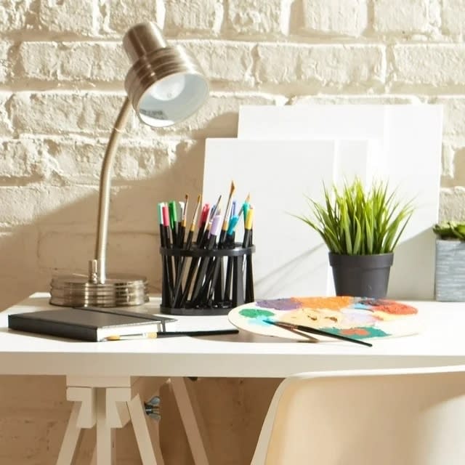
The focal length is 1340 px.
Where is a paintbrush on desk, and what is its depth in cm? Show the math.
Location: (314, 331)
Endpoints: (264, 320), (371, 344)
Apparent size = √((371 − 264)² + (344 − 320)²) = 110 px
True size ≈ 14.9 cm
Distance = focal length × true size ÷ apparent size = 1340 × 14.9 ÷ 110 = 181.5 cm
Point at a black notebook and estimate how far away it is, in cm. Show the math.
Location: (85, 324)
Endpoints: (8, 322), (168, 318)
Apparent size = √((168 − 8)² + (322 − 318)²) = 160 px
True size ≈ 21.6 cm
Distance = focal length × true size ÷ apparent size = 1340 × 21.6 ÷ 160 = 180.9 cm
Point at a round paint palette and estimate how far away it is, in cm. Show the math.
Location: (328, 317)
Endpoints: (228, 314), (417, 319)
Apparent size = √((417 − 228)² + (319 − 314)²) = 189 px
True size ≈ 26.3 cm
Distance = focal length × true size ÷ apparent size = 1340 × 26.3 ÷ 189 = 186.5 cm
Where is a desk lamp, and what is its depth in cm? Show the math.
Location: (157, 107)
Endpoints: (89, 304), (163, 38)
Apparent size = √((163 − 89)² + (304 − 38)²) = 276 px
True size ≈ 40.8 cm
Distance = focal length × true size ÷ apparent size = 1340 × 40.8 ÷ 276 = 198.1 cm
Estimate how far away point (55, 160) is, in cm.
227.7
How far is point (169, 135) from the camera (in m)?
2.262
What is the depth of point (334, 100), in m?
2.225
